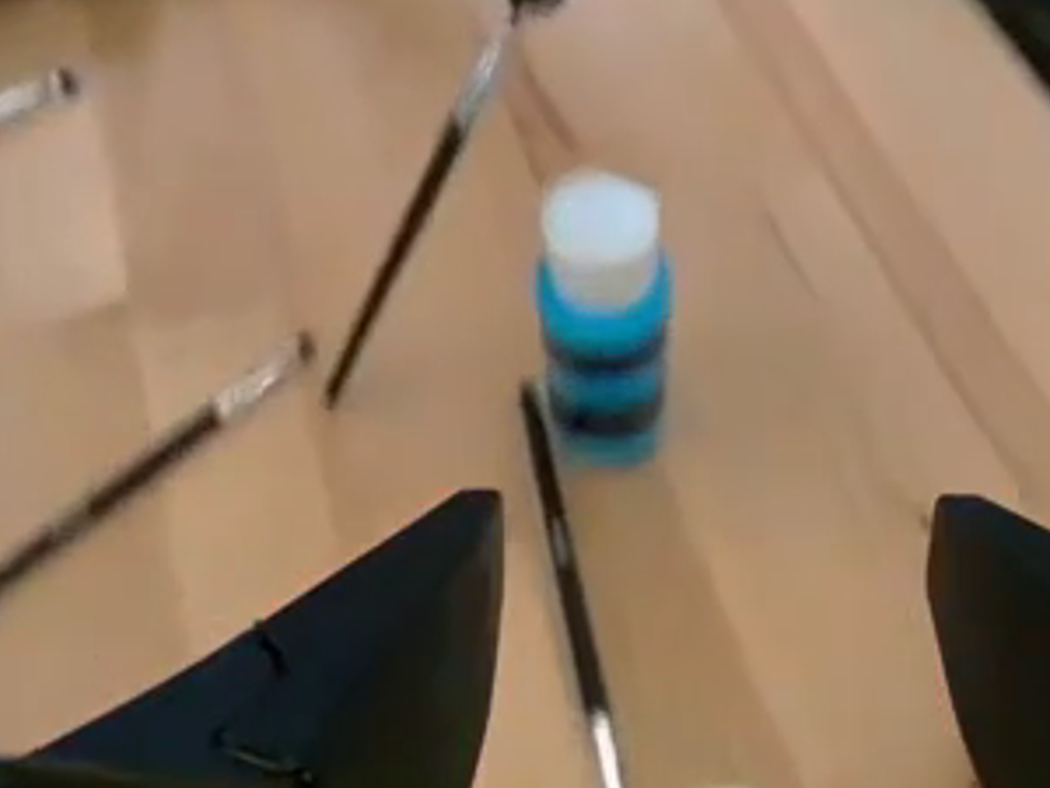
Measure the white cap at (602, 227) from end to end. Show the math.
Real size ≈ 3.2 cm
Edges: (602, 173), (602, 309)
Apparent size = 309 − 173 = 136 px
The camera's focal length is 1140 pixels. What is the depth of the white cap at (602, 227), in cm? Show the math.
Distance from the camera = focal length × real size / apparent size = 1140 × 3.2 / 136 = 26.8 cm
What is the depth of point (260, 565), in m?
0.322
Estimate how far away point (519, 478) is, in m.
0.335
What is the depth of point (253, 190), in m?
0.395
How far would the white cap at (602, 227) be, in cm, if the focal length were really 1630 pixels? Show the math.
Distance from the camera = focal length × real size / apparent size = 1630 × 3.2 / 136 = 38.4 cm
